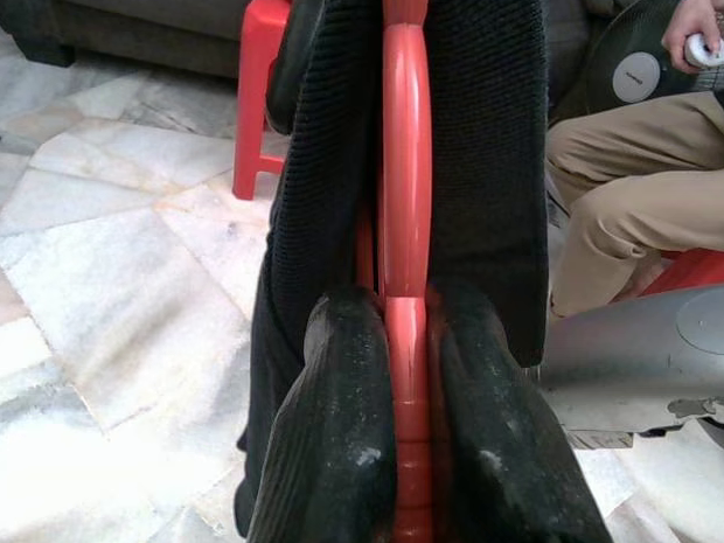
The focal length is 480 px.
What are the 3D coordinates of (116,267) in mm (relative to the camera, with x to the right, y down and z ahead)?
(-499, -7, 960)

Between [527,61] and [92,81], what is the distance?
60.55 inches

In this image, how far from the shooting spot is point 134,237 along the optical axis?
3.324ft

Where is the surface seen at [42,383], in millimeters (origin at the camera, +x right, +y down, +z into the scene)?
(-538, 189, 795)

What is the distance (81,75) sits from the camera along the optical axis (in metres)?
1.32

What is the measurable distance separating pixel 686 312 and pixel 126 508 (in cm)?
77.7

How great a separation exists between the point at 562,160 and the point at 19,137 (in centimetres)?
123.7

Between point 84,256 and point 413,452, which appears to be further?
point 84,256

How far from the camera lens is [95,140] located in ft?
3.85

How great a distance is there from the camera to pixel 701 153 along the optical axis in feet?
2.73

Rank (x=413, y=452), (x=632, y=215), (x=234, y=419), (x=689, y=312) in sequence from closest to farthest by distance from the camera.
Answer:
(x=413, y=452), (x=689, y=312), (x=632, y=215), (x=234, y=419)

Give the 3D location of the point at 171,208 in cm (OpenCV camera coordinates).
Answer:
(-43.7, -14.4, 108.3)

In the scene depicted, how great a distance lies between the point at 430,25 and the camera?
0.276 feet

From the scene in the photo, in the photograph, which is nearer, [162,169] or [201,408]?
[201,408]

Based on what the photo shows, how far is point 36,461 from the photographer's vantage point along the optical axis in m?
0.72

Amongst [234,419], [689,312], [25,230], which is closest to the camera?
[689,312]

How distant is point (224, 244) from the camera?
1.05 meters

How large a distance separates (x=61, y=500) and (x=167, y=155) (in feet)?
2.61

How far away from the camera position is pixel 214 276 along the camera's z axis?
99.8 centimetres

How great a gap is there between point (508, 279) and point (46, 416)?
2.874 ft

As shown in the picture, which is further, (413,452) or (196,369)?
(196,369)

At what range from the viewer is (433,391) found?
0.07 metres

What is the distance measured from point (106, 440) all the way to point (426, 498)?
0.84m
